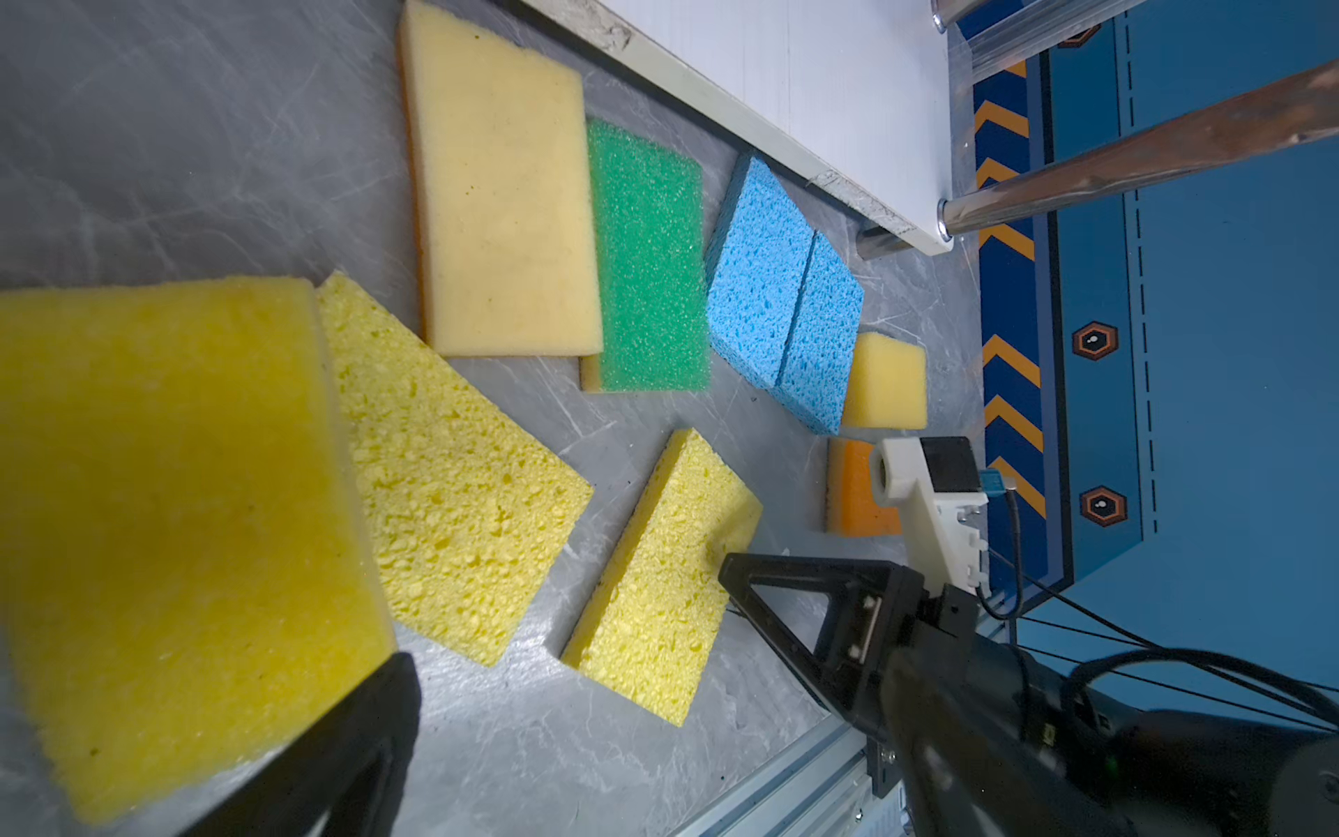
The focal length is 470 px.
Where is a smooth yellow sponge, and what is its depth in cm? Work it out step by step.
Position in the image: (166, 522)
Edges: (116, 288), (230, 769)
Span in the image = sqrt((230 - 116)^2 + (769 - 288)^2) = 494 px
Actual span: about 11.4 cm
Distance = focal length * actual span / span in the image = 470 * 11.4 / 494 = 10.8 cm
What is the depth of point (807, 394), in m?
0.323
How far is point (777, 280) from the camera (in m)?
0.307
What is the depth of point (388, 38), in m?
0.175
